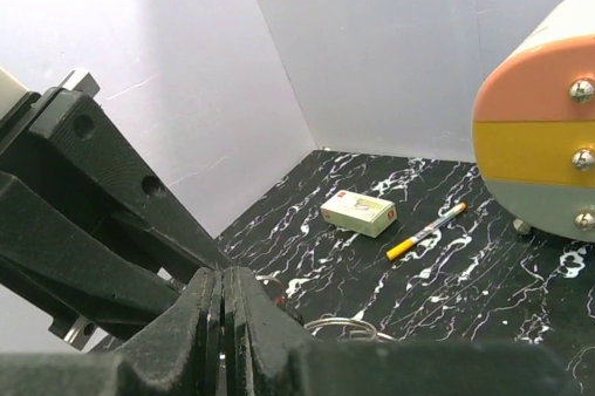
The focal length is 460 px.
* **the white box at (363, 213) grasp width (inches):** 2.4
* **real length of the white box at (363, 213) (inches):** 4.5
* **distance between the yellow pen at (399, 248) and the white box at (363, 213) (inches):** 3.3
* **the white box at (363, 213) distance to camera (inches):** 27.9
